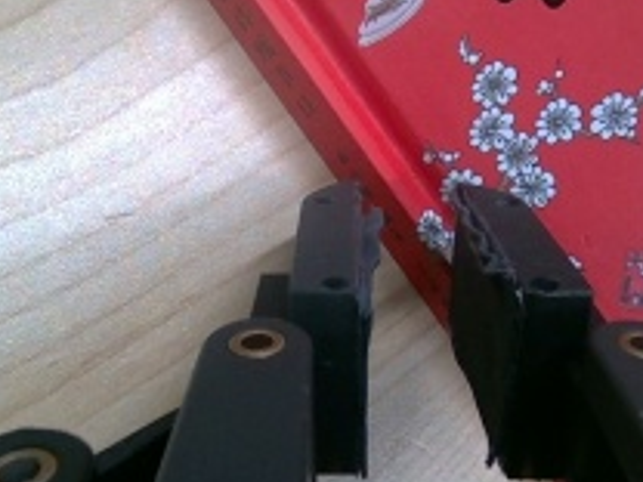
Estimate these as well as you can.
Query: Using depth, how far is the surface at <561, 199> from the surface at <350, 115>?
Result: I'd say 36 mm.
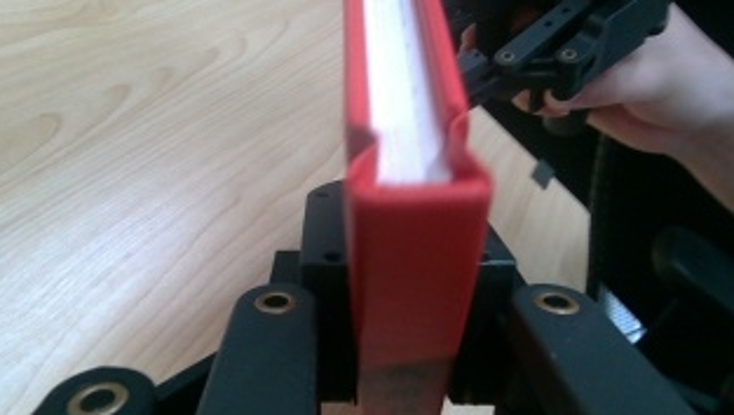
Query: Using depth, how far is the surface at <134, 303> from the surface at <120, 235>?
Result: I'd say 36 mm.
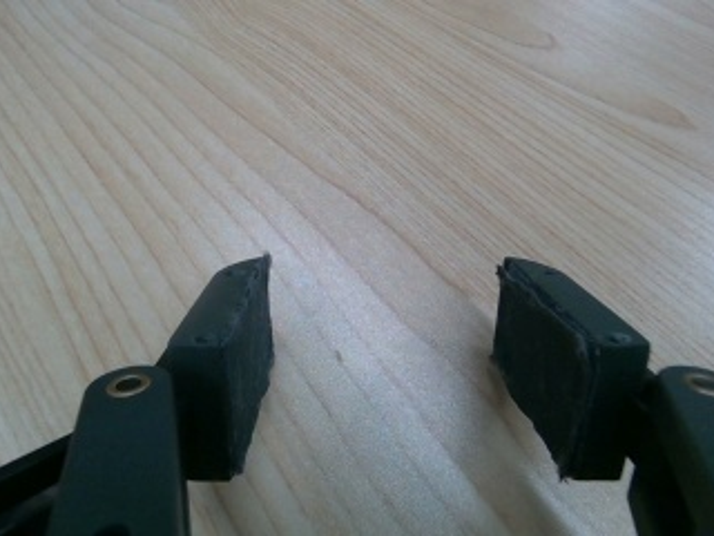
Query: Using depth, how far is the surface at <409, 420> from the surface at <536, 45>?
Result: I'd say 137 mm.
